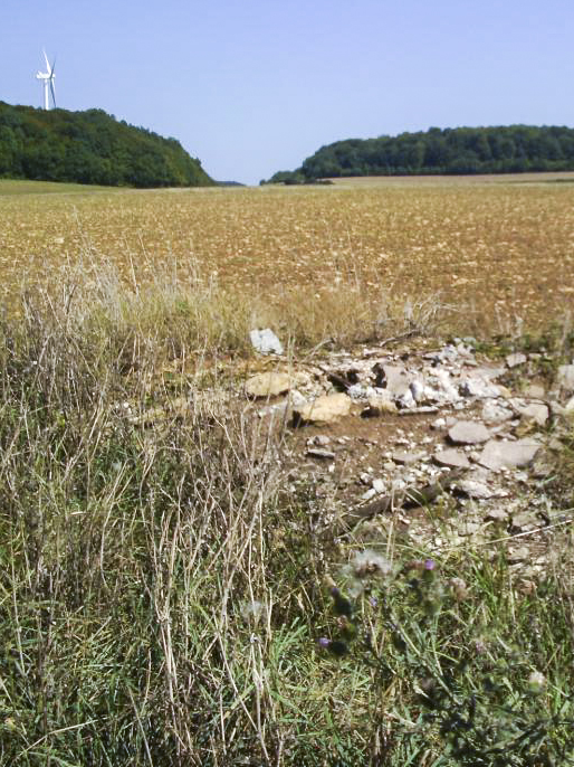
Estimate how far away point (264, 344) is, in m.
6.62
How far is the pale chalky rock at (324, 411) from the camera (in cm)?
526.6
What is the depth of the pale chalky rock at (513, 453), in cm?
454.3
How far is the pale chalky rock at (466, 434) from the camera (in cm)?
485.9
